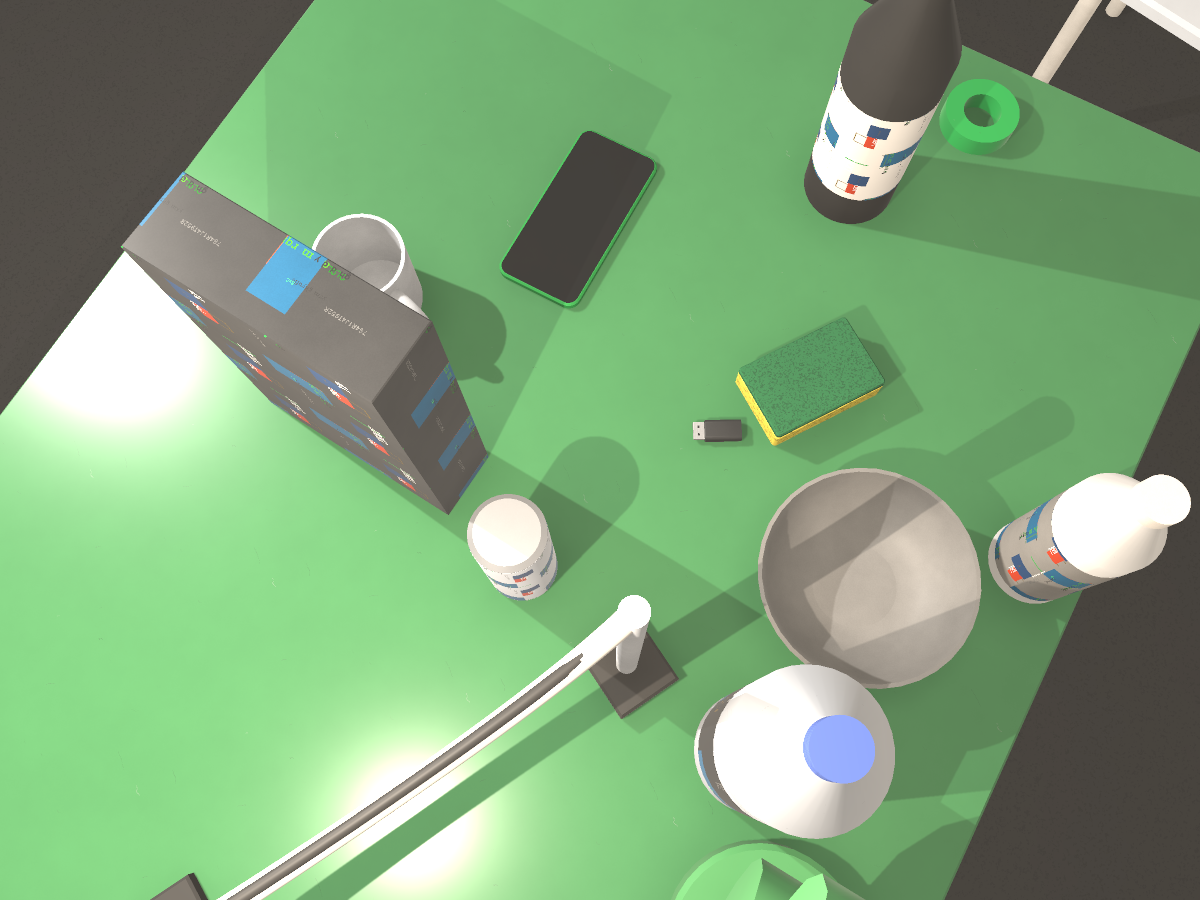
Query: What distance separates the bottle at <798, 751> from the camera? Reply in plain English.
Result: The range from the camera to the bottle at <798, 751> is 50.1 centimetres.
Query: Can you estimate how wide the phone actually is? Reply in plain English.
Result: The width across the phone works out to 7.5 centimetres.
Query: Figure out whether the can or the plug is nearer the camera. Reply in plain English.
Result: Out of the plug and the can, closest to the camera is the can.
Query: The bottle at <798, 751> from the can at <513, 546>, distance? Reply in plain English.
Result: As the crow flies, the bottle at <798, 751> to the can at <513, 546> is 25.1 centimetres.
